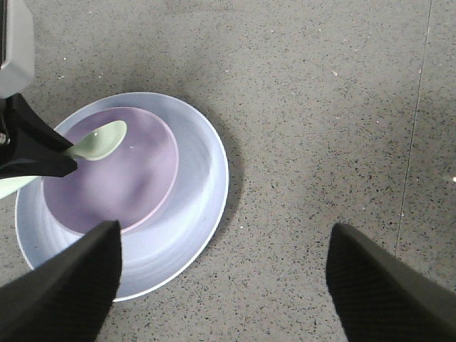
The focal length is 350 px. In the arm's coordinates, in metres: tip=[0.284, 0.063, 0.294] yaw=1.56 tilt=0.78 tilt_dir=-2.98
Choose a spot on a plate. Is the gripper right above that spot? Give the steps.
Plate: at (159, 249)
Spot straight below the gripper: (264, 287)
Gap right in the picture ~ -0.101 m
Gap up in the picture ~ 0.033 m
Picture right, in the arm's axes = (cos(yaw), sin(yaw)) = (cos(1.56), sin(1.56)) = (0.011, 1.000)
Picture up, in the arm's axes = (-sin(yaw), cos(yaw)) = (-1.000, 0.011)
Move = gap right * picture right + gap up * picture up = -0.101 * (0.011, 1.000) + 0.033 * (-1.000, 0.011) = (-0.034, -0.101) m
New position = tip + move = (0.284, 0.063) + (-0.034, -0.101) = (0.250, -0.038) m
Length of the move = sqrt((-0.034)**2 + (-0.101)**2) = 0.107 m
Lined up (within 0.02 m)? 0.107 >= 0.02, so no
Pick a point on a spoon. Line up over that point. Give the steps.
Spoon: at (102, 142)
Spot straight below the gripper: (264, 287)
Gap right in the picture ~ -0.135 m
Gap up in the picture ~ 0.116 m
Picture right, in the arm's axes = (cos(yaw), sin(yaw)) = (cos(1.56), sin(1.56)) = (0.011, 1.000)
Picture up, in the arm's axes = (-sin(yaw), cos(yaw)) = (-1.000, 0.011)
Move = gap right * picture right + gap up * picture up = -0.135 * (0.011, 1.000) + 0.116 * (-1.000, 0.011) = (-0.117, -0.134) m
New position = tip + move = (0.284, 0.063) + (-0.117, -0.134) = (0.167, -0.071) m
Length of the move = sqrt((-0.117)**2 + (-0.134)**2) = 0.178 m
Lined up to begin with (within 0.02 m)? 0.178 >= 0.02, so no
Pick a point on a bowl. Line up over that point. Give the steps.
Bowl: at (125, 187)
Spot straight below the gripper: (264, 287)
Gap right in the picture ~ -0.147 m
Gap up in the picture ~ 0.100 m
Picture right, in the arm's axes = (cos(yaw), sin(yaw)) = (cos(1.56), sin(1.56)) = (0.011, 1.000)
Picture up, in the arm's axes = (-sin(yaw), cos(yaw)) = (-1.000, 0.011)
Move = gap right * picture right + gap up * picture up = -0.147 * (0.011, 1.000) + 0.100 * (-1.000, 0.011) = (-0.102, -0.146) m
New position = tip + move = (0.284, 0.063) + (-0.102, -0.146) = (0.182, -0.083) m
Length of the move = sqrt((-0.102)**2 + (-0.146)**2) = 0.178 m
Lined up to begin with (within 0.02 m)? 0.178 >= 0.02, so no
